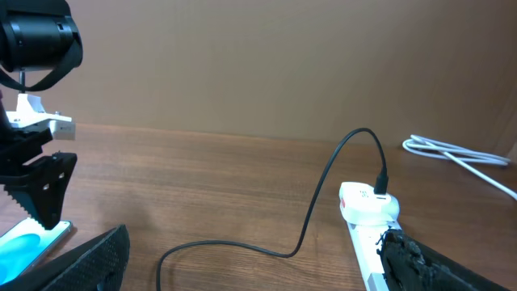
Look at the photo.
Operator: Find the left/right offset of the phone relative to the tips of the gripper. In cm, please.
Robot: Left by 27.0 centimetres
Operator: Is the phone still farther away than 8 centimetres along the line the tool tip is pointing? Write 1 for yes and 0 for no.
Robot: 1
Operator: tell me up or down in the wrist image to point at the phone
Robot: Down
